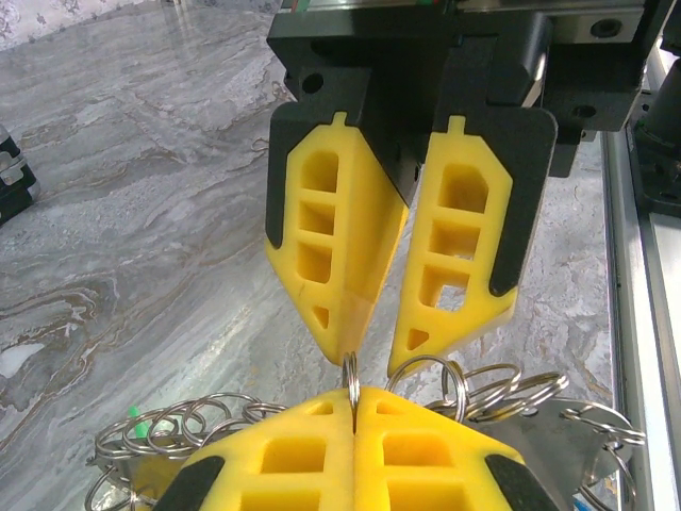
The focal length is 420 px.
Not the pixel distance, the real one: how far is the surface at <250, 372> from the surface at <219, 71>? (in mm) Tell me briefly.

Roughly 396 mm in a straight line.

Distance of the surface at <388, 89> from the lens? (in mm) Tell me briefly.

Roughly 116 mm from the viewpoint.

Who is nearer to the camera, the surface at <206, 49> or the surface at <250, 372>? Tell me briefly.

Pretty sure it's the surface at <250, 372>.

Estimate the distance between the camera and the surface at <212, 467>. (in mm) Tell me briefly.

62 mm.

